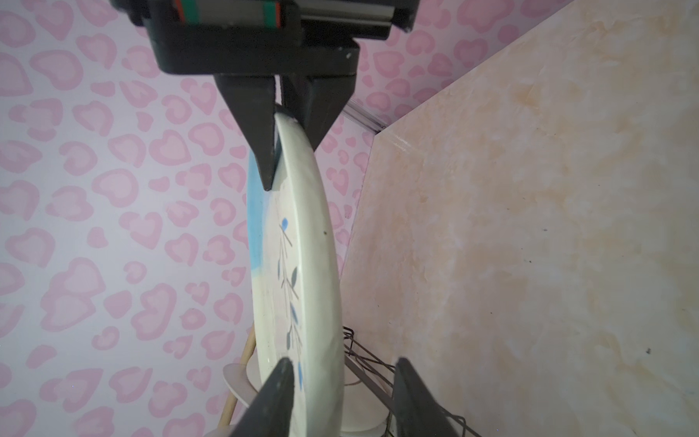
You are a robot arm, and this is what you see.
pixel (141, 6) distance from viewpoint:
7 centimeters
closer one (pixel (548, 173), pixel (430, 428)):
pixel (430, 428)
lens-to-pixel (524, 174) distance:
35 centimeters
